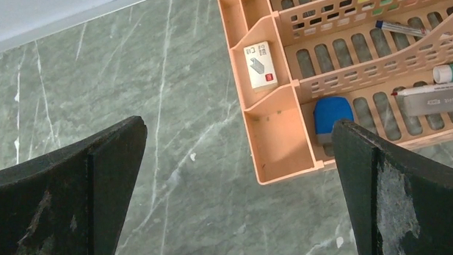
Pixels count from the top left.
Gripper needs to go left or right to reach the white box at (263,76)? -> right
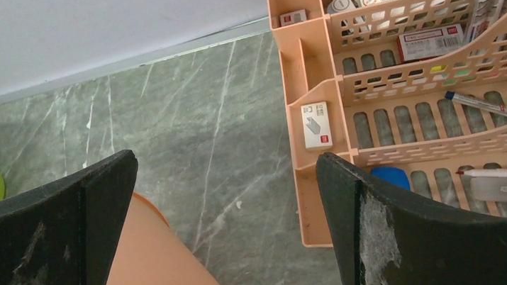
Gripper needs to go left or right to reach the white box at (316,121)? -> right
